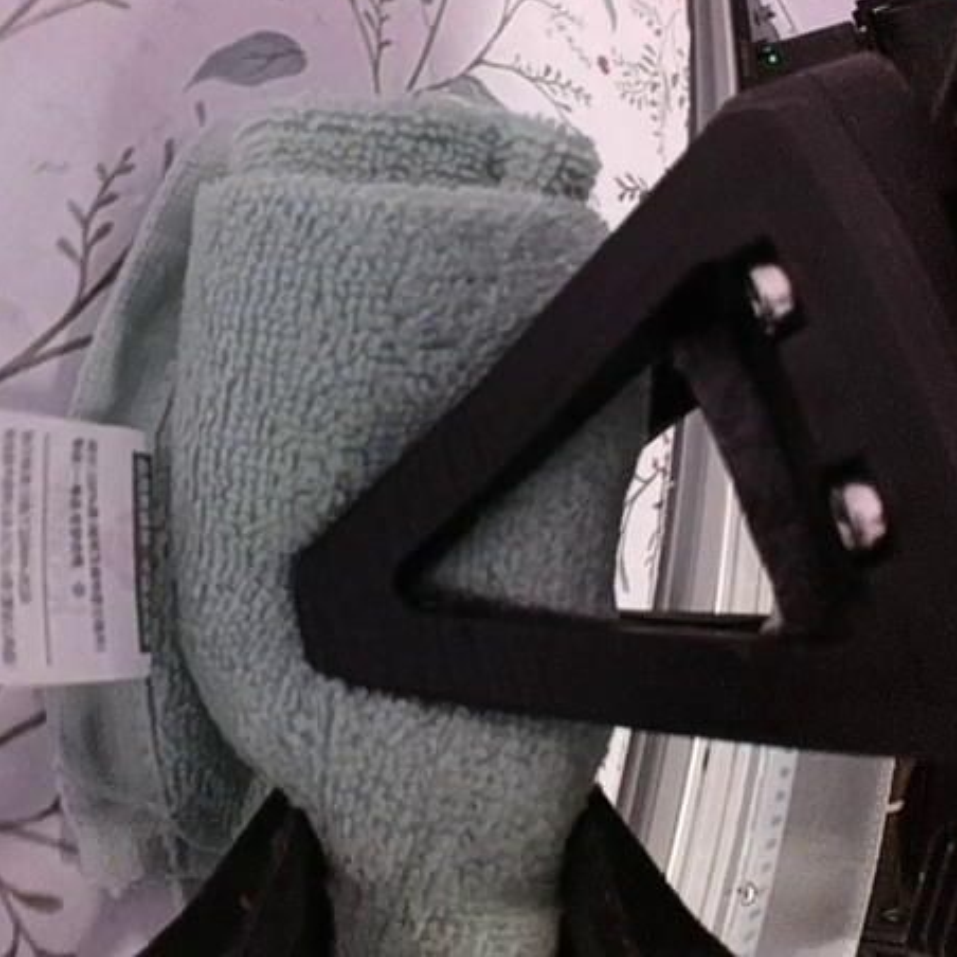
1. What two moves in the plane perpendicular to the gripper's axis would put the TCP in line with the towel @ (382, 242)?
left by 0.2 inches and up by 2.9 inches
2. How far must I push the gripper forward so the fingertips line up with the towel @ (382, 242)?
about 0.8 inches
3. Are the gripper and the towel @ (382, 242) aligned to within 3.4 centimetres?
no
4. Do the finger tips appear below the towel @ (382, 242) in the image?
yes
